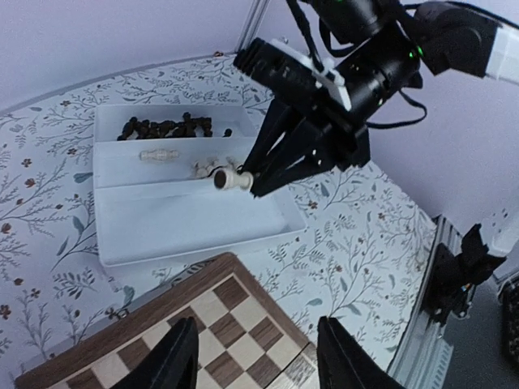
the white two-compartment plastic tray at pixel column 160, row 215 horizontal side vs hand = left
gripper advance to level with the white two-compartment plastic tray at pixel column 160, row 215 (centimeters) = 23.2
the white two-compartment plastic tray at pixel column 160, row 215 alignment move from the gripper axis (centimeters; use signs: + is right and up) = -12.5, -8.8
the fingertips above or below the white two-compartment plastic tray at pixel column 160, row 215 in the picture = below
